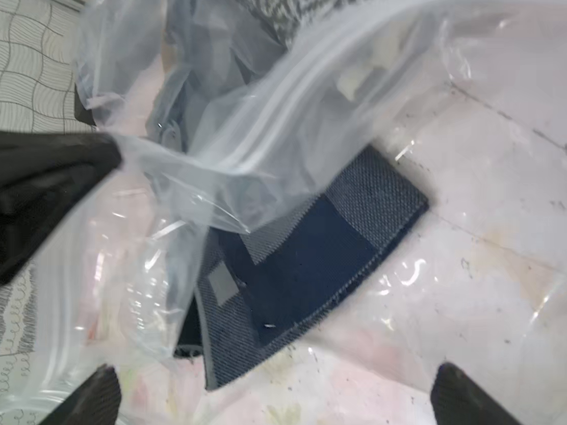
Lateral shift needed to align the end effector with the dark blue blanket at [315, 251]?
2.9 centimeters to the right
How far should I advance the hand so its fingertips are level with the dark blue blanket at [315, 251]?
13.3 centimeters
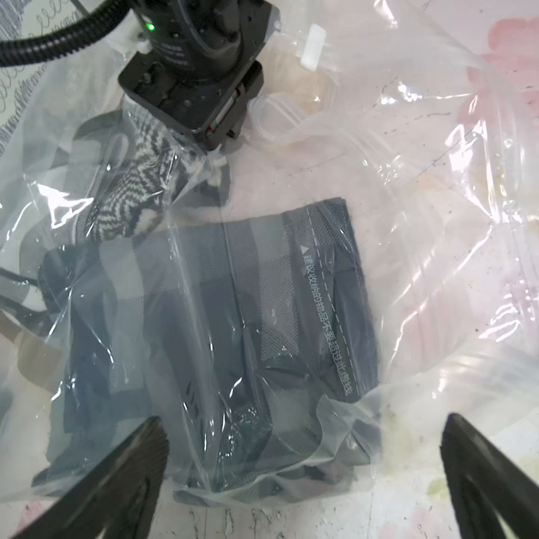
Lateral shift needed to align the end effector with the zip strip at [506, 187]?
15.2 centimeters to the right
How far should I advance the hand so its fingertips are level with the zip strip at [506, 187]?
16.5 centimeters
